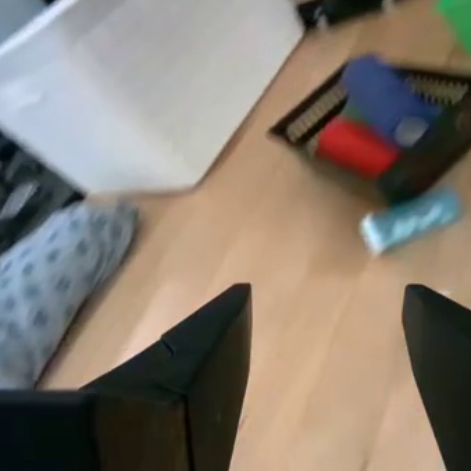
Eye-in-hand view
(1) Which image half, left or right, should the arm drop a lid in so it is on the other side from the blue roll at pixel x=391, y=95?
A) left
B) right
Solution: A
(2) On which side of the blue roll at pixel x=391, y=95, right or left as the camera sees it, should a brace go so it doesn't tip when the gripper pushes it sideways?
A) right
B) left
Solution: A
